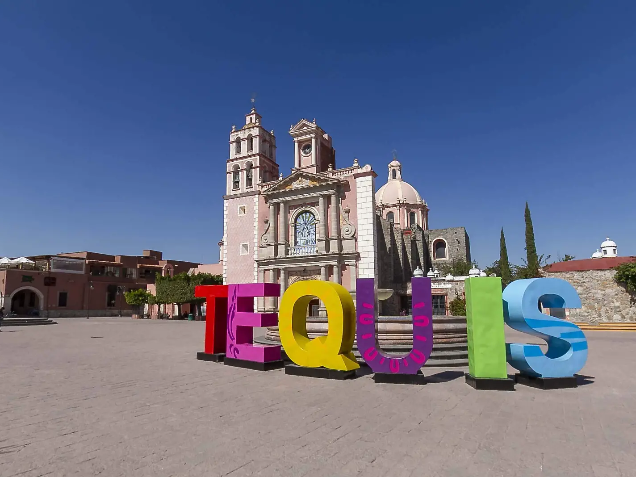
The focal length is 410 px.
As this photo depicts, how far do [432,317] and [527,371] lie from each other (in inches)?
79.1

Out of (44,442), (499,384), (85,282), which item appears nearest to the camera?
(44,442)

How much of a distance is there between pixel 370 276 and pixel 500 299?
19.2 metres

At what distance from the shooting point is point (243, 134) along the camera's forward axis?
111ft

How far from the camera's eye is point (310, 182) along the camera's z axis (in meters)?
29.8

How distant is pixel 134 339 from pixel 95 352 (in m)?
4.65

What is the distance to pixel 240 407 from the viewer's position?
627 centimetres

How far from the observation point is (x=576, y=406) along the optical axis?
6.55 metres

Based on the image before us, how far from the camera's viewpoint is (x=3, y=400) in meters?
6.44

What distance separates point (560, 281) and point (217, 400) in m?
6.76

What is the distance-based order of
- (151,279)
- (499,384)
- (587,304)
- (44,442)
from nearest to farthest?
1. (44,442)
2. (499,384)
3. (587,304)
4. (151,279)

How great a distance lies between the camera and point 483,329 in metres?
7.95

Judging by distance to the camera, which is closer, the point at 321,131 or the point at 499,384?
the point at 499,384

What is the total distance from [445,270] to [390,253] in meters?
13.6

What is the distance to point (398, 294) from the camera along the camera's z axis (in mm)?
32548

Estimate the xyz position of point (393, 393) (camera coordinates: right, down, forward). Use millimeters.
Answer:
(1338, 2745, 7376)

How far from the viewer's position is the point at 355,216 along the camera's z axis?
92.6 ft

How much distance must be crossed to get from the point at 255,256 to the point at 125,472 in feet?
89.1

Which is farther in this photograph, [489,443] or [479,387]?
[479,387]

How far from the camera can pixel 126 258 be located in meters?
48.9

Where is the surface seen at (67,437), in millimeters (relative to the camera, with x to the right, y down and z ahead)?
(-2929, 2326, 4736)

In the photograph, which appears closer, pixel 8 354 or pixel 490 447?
pixel 490 447

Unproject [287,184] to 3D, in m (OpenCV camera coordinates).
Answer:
(-2.29, -4.03, 30.52)
